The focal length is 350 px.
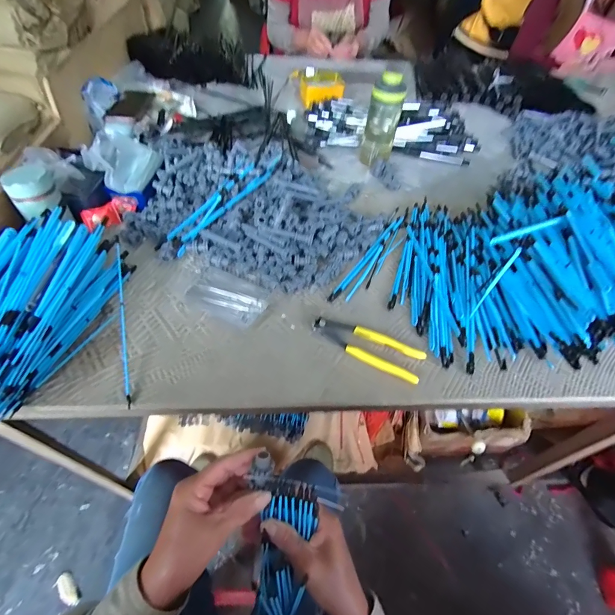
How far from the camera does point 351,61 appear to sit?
1183 mm

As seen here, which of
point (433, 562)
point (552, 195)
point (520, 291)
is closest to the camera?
point (520, 291)

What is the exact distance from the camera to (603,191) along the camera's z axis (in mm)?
591

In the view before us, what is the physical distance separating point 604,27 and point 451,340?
158.0 cm

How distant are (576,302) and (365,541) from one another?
0.85 meters

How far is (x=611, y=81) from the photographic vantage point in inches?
50.15

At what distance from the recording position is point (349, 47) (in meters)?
1.18

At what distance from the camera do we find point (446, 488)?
40.52 inches

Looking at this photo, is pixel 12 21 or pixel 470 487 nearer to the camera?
pixel 470 487

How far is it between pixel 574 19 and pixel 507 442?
1.49 meters

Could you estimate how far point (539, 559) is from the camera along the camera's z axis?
0.98m

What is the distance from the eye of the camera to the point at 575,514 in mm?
1028

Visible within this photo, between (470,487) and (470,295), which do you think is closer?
(470,295)

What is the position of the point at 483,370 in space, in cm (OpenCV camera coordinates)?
(25.2, 9.0, 50.5)

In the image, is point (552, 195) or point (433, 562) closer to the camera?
point (552, 195)

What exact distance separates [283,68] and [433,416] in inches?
45.61

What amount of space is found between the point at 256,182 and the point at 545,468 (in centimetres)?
94.0

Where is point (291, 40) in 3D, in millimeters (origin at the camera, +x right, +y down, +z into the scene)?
(-59, -994, 1311)

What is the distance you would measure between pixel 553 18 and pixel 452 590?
1.90 meters

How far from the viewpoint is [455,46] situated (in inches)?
46.55

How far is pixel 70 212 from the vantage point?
1.915 ft

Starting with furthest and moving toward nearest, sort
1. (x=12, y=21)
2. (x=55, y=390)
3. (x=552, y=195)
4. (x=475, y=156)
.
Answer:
(x=12, y=21) > (x=475, y=156) > (x=552, y=195) > (x=55, y=390)

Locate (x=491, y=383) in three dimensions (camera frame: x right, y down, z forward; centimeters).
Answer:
(25.7, 10.7, 49.4)
